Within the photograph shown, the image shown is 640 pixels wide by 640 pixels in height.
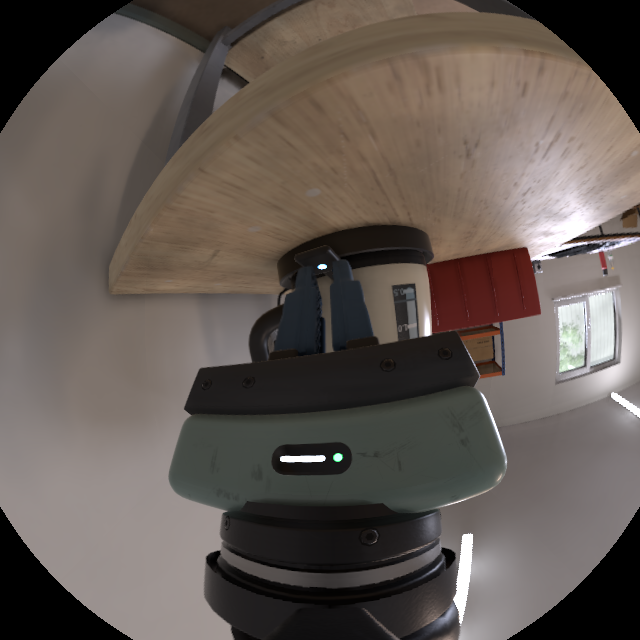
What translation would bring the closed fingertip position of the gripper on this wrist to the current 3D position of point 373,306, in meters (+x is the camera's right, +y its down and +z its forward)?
(0.039, 0.016, 0.027)

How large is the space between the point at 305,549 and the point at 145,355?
0.29 meters

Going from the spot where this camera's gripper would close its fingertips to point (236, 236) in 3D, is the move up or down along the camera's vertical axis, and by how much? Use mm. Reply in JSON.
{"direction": "up", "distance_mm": 33}

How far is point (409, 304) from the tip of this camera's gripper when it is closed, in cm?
8.0

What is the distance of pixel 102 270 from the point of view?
17.0 centimetres

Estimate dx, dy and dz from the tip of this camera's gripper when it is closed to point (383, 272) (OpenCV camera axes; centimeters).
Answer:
(4.8, -1.2, 2.5)

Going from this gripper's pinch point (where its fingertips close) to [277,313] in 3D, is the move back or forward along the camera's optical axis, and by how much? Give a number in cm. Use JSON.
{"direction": "forward", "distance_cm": 8.3}

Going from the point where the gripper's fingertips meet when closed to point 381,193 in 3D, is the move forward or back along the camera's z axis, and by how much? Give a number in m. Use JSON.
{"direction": "back", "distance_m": 0.034}

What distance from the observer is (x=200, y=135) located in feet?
0.22

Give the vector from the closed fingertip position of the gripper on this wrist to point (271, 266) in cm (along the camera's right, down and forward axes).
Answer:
(-5.9, -3.4, 9.2)

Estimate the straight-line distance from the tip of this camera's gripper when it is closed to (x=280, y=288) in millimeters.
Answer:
255

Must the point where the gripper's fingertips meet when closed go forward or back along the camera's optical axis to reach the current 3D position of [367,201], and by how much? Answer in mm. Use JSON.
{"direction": "back", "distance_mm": 25}

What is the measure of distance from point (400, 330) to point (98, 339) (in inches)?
12.50

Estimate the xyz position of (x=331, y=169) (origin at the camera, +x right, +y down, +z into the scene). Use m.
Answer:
(0.005, -0.072, 0.090)

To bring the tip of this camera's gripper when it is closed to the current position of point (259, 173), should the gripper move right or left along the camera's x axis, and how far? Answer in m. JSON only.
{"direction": "left", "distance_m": 0.032}

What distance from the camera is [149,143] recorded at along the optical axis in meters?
0.20

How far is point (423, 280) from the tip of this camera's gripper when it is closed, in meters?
0.10

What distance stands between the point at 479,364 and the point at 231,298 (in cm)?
277.8

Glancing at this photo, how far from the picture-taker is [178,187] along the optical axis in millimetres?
76

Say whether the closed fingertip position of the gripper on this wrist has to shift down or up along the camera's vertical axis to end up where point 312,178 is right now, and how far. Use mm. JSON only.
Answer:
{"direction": "up", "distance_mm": 43}
